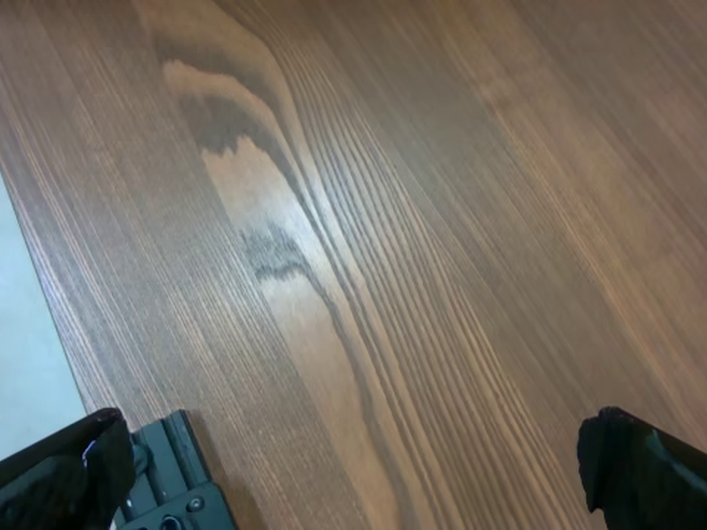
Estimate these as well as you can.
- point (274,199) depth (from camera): 407 mm
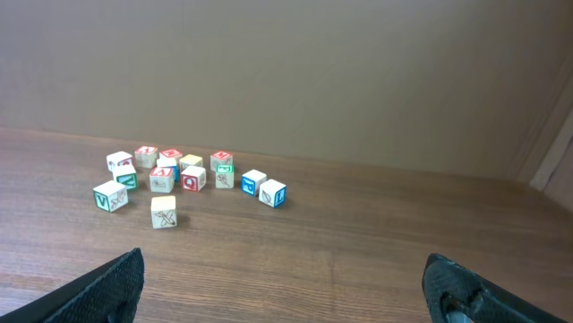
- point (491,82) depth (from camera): 564 mm
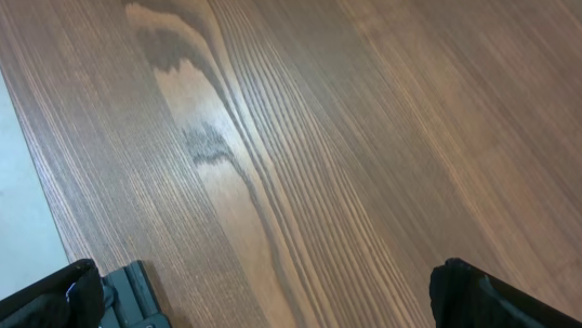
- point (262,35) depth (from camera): 444 mm
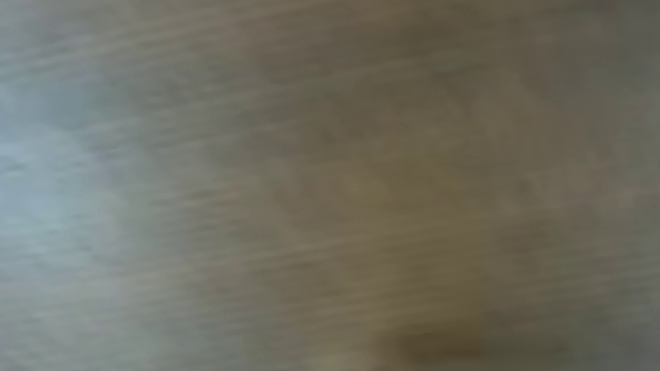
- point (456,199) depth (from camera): 107 mm
